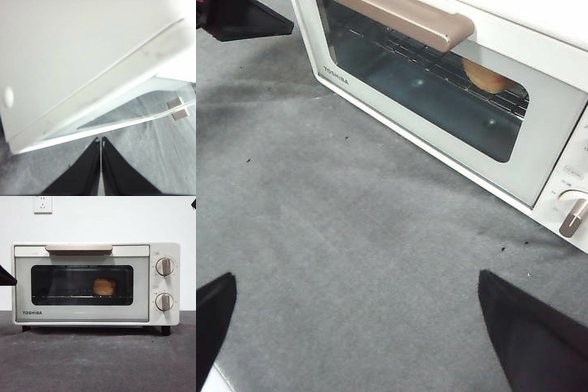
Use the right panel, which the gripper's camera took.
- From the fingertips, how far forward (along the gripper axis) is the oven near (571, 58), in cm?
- 11.5 centimetres
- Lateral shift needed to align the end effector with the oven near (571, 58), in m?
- right by 0.118 metres
